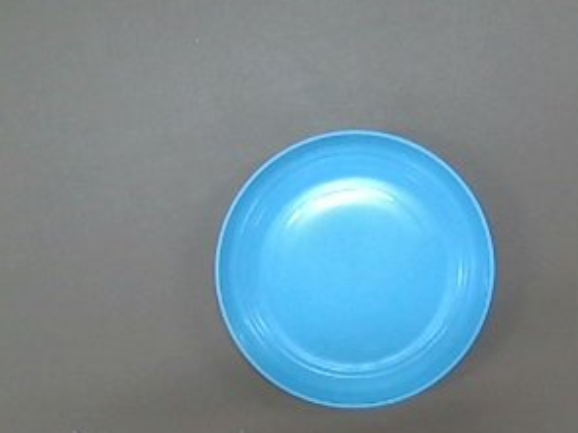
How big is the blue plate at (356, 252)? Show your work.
True size: about 19.7 cm
Opposite edges: (217, 268), (494, 268)
Size in pixels = 494 - 217 = 277 px
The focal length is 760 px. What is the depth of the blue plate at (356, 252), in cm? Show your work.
Depth = focal length * true size / size in pixels = 760 * 19.7 / 277 = 54.1 cm
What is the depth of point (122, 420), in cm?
57.4
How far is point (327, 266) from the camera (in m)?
0.558
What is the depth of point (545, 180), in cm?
55.9
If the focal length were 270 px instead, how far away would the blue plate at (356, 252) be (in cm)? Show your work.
Depth = focal length * true size / size in pixels = 270 * 19.7 / 277 = 19.2 cm
